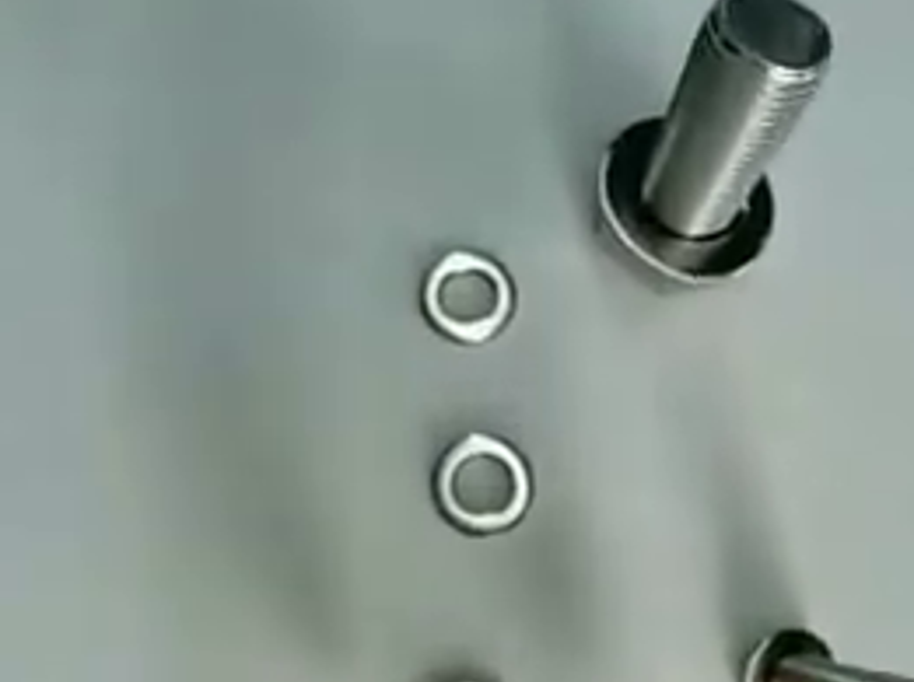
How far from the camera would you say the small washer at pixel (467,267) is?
0.149 metres
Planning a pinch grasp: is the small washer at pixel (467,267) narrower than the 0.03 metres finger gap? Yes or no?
yes
